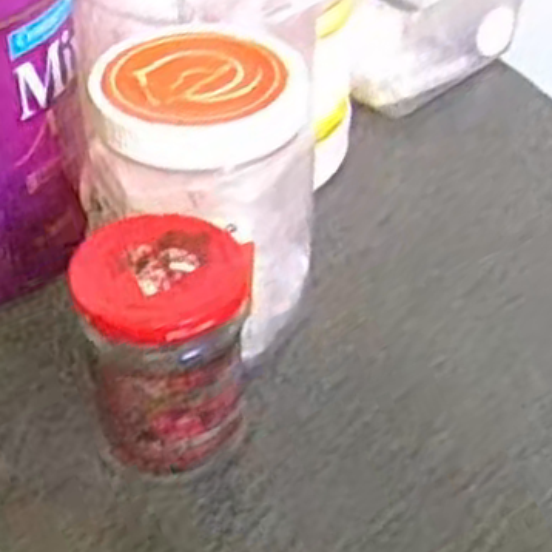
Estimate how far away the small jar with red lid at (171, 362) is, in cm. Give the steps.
Opposite edges: (159, 214), (159, 477)
Physical size: about 10.1 cm
Size in pixels = 477 - 214 = 263 px
Focal length: about 1150 px
Depth = focal length * physical size / size in pixels = 1150 * 10.1 / 263 = 44.2 cm
